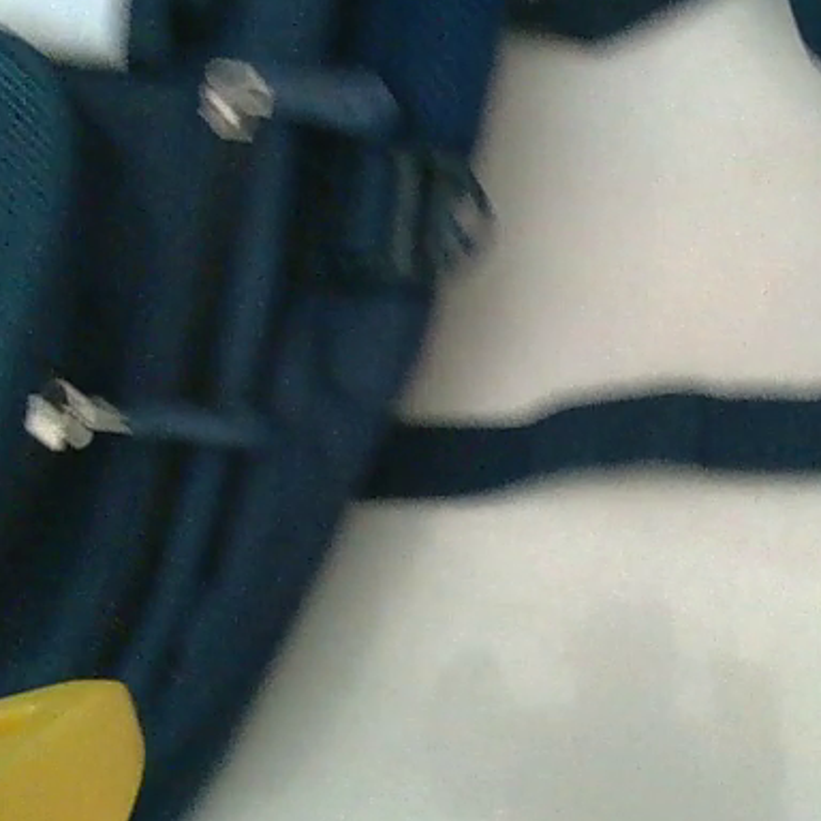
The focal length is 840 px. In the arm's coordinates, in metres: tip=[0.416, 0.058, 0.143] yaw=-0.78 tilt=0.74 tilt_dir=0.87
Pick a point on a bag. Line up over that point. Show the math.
Bag: pixel (90, 300)
Spot straight below the gripper: (578, 690)
Offset right in the picture ≈ -0.101 m
Offset up in the picture ≈ 0.079 m
Picture right, in the arm's axes = (cos(yaw), sin(yaw)) = (cos(-0.78), sin(-0.78)) = (0.711, -0.703)
Picture up, in the arm's axes = (-sin(yaw), cos(yaw)) = (0.703, 0.711)
Move = offset right × picture right + offset up × picture up = -0.101 × (0.711, -0.703) + 0.079 × (0.703, 0.711) = (-0.016, 0.127) m
New position = tip + move = (0.416, 0.058) + (-0.016, 0.127) = (0.400, 0.185) m
Distance to move = √((-0.016)² + 0.127²) = 0.128 m
Already lined up (within 0.02 m)? 0.128 ≥ 0.02, so no
